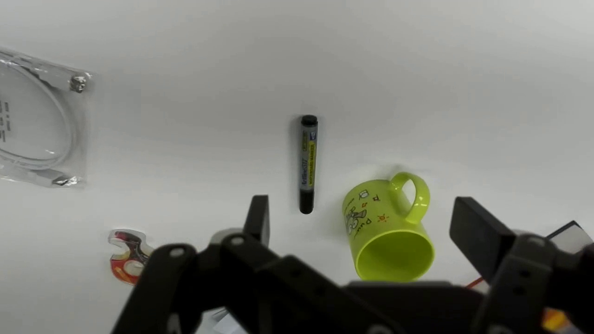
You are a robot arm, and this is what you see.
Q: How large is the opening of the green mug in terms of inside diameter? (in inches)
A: 3.1 inches
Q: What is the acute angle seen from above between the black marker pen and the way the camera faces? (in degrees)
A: 4°
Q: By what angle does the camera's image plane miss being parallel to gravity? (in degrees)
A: 59°
